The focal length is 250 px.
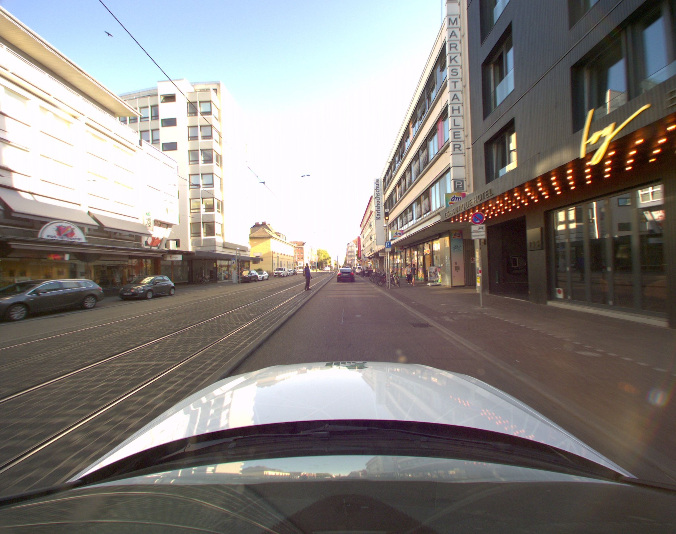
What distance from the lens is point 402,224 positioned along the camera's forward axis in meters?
26.9

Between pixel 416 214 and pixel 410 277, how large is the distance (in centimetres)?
581

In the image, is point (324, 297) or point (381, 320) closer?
point (381, 320)

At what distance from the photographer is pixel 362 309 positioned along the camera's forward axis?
926cm

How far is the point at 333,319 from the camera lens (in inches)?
298

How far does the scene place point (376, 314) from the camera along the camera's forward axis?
835 centimetres

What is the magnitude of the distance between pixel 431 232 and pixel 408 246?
806 centimetres

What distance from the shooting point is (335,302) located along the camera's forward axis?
1120cm

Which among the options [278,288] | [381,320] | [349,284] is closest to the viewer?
[381,320]

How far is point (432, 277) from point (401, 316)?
10176mm

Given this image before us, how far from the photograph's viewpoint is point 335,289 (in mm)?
18149

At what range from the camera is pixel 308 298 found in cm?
1198

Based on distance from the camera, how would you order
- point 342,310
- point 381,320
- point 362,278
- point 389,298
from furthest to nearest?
point 362,278, point 389,298, point 342,310, point 381,320

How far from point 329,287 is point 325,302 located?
26.7 ft

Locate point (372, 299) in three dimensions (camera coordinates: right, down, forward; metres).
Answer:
(1.44, 1.62, 12.11)

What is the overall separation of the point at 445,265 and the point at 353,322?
1091 centimetres

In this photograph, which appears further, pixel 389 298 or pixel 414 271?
pixel 414 271

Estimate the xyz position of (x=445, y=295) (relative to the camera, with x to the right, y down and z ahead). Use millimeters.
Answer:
(4880, 1411, 12042)

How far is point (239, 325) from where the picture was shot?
6.74 metres

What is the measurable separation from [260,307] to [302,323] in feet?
12.3

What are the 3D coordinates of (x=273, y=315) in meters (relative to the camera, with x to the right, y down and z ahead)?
(-2.20, 1.57, 7.99)

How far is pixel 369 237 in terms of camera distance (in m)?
64.9

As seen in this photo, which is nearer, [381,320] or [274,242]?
[381,320]
